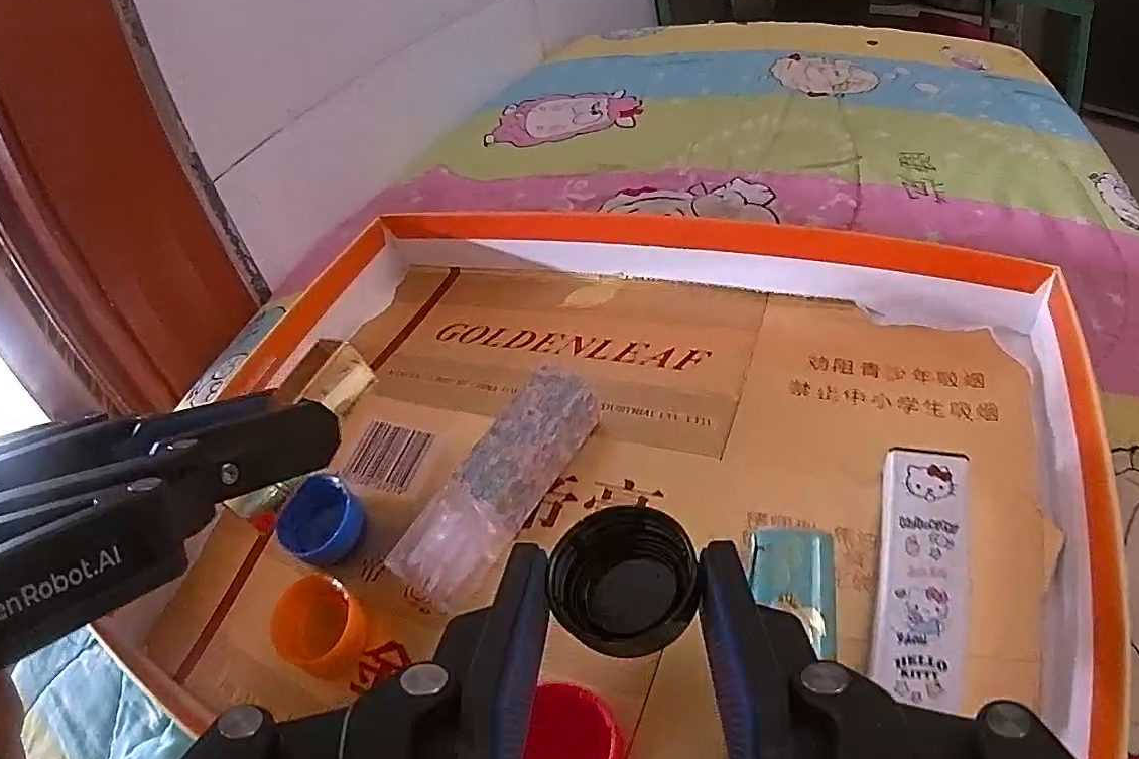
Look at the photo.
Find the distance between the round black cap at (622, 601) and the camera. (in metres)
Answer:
The camera is 0.12 metres from the round black cap at (622, 601).
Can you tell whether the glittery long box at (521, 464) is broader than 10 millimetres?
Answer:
Yes.
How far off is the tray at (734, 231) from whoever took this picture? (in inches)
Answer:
I'd say 9 inches.
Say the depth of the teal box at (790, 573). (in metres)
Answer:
The camera is 0.15 metres from the teal box at (790, 573).
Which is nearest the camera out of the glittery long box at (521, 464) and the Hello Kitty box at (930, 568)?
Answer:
The Hello Kitty box is closer to the camera.
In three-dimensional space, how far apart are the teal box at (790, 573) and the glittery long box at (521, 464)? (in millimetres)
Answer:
It's about 80 millimetres.
